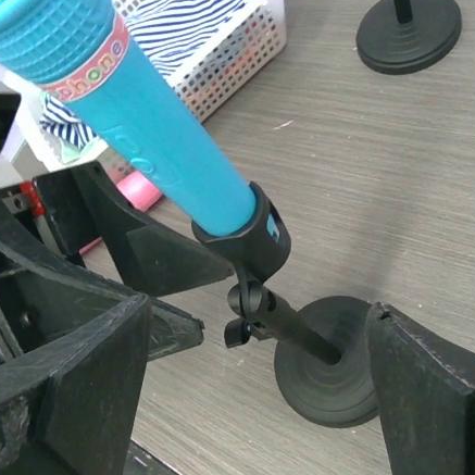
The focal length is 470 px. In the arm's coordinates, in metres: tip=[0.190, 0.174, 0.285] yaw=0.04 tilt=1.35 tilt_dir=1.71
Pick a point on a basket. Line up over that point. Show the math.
Basket: pixel (247, 41)
Where the gripper would land: (394, 416)
Gap right in the picture ≈ -0.099 m
Gap up in the picture ≈ 0.390 m
Picture right, in the arm's axes = (cos(yaw), sin(yaw)) = (cos(0.04), sin(0.04)) = (0.999, 0.040)
Picture up, in the arm's axes = (-sin(yaw), cos(yaw)) = (-0.040, 0.999)
Move = gap right × picture right + gap up × picture up = -0.099 × (0.999, 0.040) + 0.390 × (-0.040, 0.999) = (-0.115, 0.386) m
Target = tip + move = (0.190, 0.174) + (-0.115, 0.386) = (0.075, 0.560) m
Distance to move = √((-0.115)² + 0.386²) = 0.403 m
Lined up before moving (within 0.02 m)? 0.403 ≥ 0.02, so no
